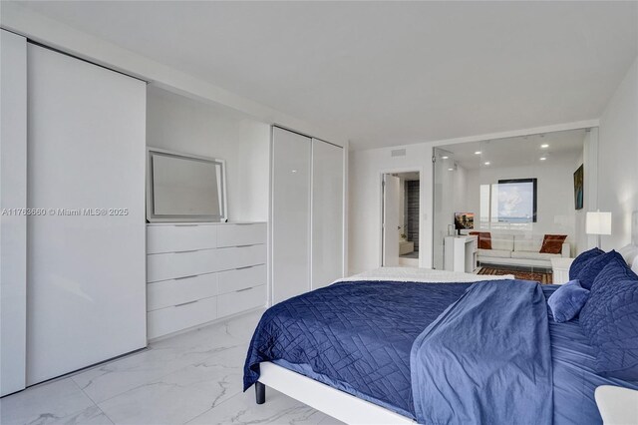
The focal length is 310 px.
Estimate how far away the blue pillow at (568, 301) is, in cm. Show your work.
Endpoints: (584, 288), (553, 321)
Physical size ~ 25.4 cm
Size in pixels = sqrt((584 - 553)**2 + (321 - 288)**2) = 45 px
Distance = focal length * physical size / size in pixels = 310 * 25.4 / 45 = 175.0 cm
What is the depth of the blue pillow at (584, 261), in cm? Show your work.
Endpoints: (569, 279), (601, 249)
Physical size ~ 35.8 cm
Size in pixels = sqrt((601 - 569)**2 + (279 - 249)**2) = 44 px
Distance = focal length * physical size / size in pixels = 310 * 35.8 / 44 = 252.2 cm
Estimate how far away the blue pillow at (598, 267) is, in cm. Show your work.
Endpoints: (578, 281), (619, 253)
Physical size ~ 33.6 cm
Size in pixels = sqrt((619 - 578)**2 + (281 - 253)**2) = 50 px
Distance = focal length * physical size / size in pixels = 310 * 33.6 / 50 = 208.3 cm
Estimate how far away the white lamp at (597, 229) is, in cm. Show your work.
Endpoints: (598, 211), (598, 248)
Physical size ~ 35.7 cm
Size in pixels = 248 - 211 = 37 px
Distance = focal length * physical size / size in pixels = 310 * 35.7 / 37 = 299.1 cm
